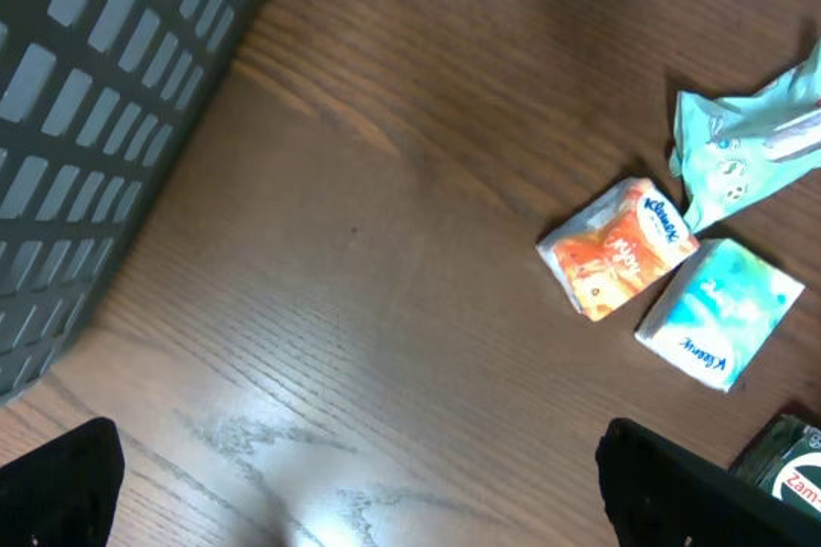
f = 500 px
Side to side, the width of the orange pack is about 7.5 centimeters.
In this image, the depth of the orange pack is roughly 27.4 centimeters.
